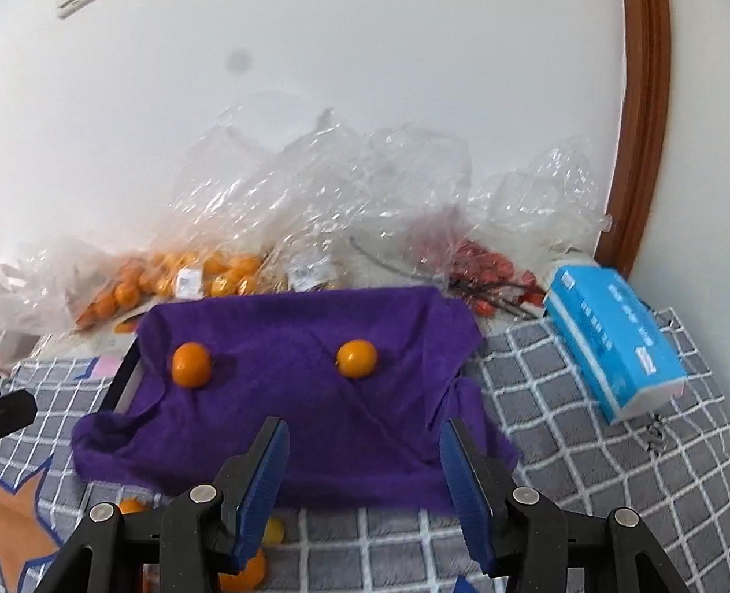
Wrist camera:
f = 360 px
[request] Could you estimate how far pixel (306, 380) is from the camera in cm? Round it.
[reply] 31 cm
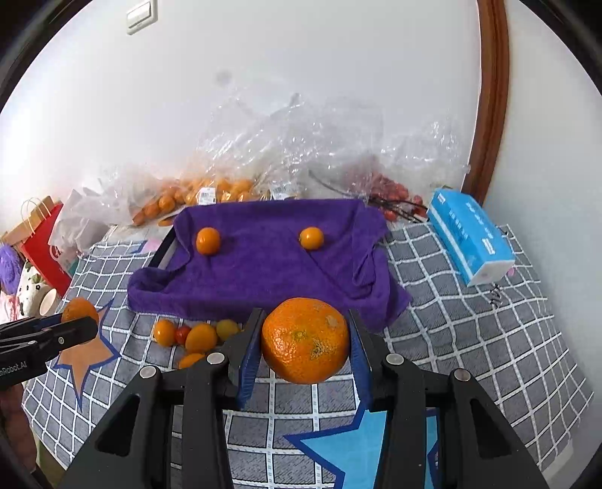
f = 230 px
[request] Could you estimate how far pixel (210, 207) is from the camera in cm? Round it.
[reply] 39 cm
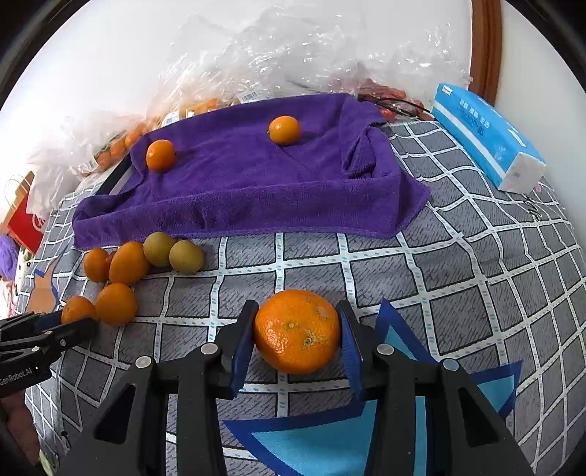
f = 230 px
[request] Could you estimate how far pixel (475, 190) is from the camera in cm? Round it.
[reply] 15 cm
